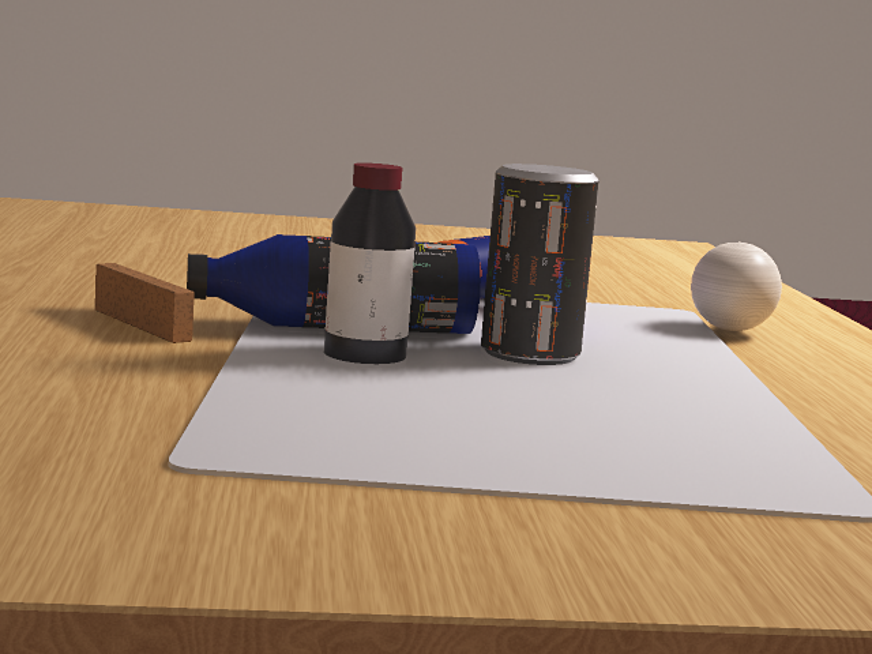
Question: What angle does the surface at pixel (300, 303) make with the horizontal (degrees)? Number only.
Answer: 72

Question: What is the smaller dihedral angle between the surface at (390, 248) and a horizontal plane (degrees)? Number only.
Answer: 89

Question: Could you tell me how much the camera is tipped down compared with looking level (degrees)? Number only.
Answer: 12

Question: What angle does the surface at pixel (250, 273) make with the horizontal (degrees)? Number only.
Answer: 71

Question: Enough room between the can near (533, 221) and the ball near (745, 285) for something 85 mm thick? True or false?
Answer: True

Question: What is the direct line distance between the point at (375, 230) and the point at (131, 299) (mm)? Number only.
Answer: 186

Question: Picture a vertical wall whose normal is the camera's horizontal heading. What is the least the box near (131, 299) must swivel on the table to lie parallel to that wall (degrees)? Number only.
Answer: 50

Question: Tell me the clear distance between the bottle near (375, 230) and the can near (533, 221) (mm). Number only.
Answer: 54

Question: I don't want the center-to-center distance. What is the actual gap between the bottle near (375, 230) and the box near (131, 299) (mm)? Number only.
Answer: 85

